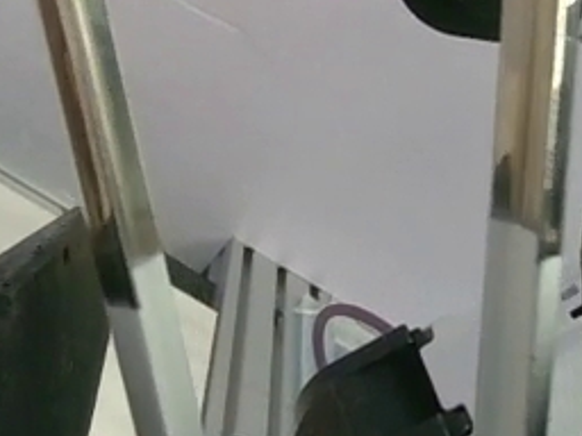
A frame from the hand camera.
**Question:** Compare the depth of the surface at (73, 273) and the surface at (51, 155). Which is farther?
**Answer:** the surface at (51, 155)

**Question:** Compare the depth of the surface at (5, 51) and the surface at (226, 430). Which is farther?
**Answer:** the surface at (5, 51)

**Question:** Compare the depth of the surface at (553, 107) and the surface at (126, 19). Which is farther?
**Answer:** the surface at (126, 19)

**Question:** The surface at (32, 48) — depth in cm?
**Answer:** roughly 66.5 centimetres

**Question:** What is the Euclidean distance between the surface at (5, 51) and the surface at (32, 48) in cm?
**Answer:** roughly 1.9 centimetres

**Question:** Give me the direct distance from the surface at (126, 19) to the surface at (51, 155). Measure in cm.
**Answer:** roughly 11.6 centimetres

